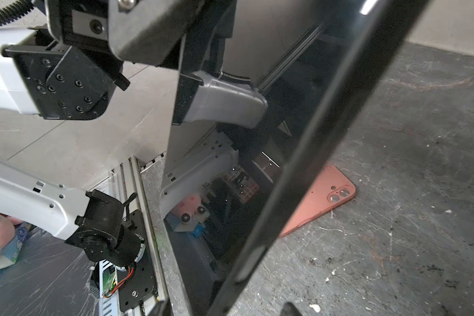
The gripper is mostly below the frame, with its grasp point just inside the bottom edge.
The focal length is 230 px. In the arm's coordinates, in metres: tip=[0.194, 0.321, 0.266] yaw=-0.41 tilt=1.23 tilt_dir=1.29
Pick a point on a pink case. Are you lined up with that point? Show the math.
Pink case: pixel (331, 187)
Spot straight below the gripper: (222, 311)
Gap right in the picture ≈ 0.109 m
Gap up in the picture ≈ 0.227 m
Picture right, in the arm's axes = (cos(yaw), sin(yaw)) = (cos(-0.41), sin(-0.41)) = (0.917, -0.399)
Picture up, in the arm's axes = (-sin(yaw), cos(yaw)) = (0.399, 0.917)
Move = gap right × picture right + gap up × picture up = 0.109 × (0.917, -0.399) + 0.227 × (0.399, 0.917) = (0.191, 0.165) m
Goal = tip + move = (0.194, 0.321) + (0.191, 0.165) = (0.385, 0.486) m
Length of the move = √(0.191² + 0.165²) = 0.252 m
Lined up (within 0.02 m)? 0.252 ≥ 0.02, so no
